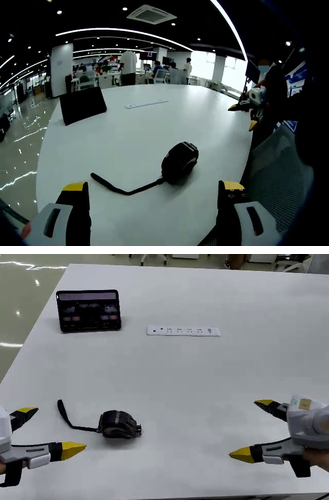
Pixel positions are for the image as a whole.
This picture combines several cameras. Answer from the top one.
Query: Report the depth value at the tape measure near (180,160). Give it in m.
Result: 0.200 m
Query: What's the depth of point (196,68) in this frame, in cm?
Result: 529.6 cm
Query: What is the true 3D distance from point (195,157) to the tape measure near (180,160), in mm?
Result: 47 mm
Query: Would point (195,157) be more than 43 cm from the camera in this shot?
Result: no
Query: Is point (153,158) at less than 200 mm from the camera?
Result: no
